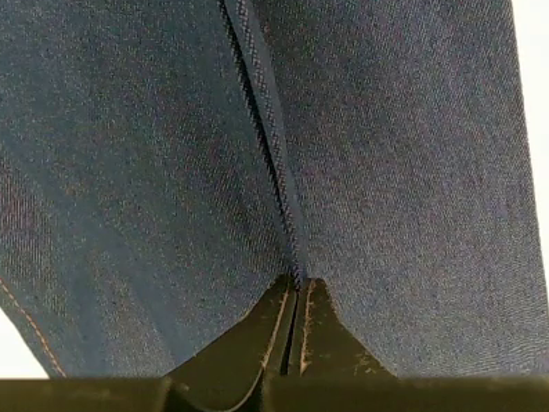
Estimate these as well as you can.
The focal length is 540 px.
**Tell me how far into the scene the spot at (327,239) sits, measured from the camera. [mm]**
180 millimetres

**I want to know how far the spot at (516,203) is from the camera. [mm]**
176 millimetres

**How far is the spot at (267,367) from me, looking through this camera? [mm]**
90 millimetres

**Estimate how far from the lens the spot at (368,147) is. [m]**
0.164 metres

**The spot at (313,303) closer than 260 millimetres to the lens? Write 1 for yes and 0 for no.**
1

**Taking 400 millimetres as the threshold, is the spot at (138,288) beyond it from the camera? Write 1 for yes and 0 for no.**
0

